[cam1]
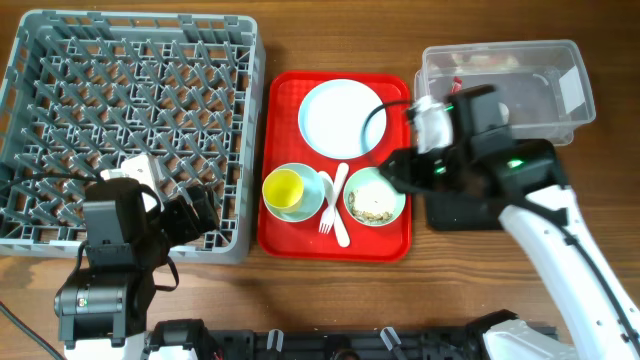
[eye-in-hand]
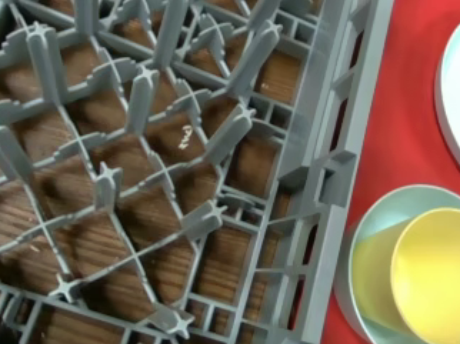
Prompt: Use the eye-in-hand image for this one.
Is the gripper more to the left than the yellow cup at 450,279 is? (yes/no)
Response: yes

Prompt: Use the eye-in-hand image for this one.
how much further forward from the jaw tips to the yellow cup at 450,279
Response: around 138 mm

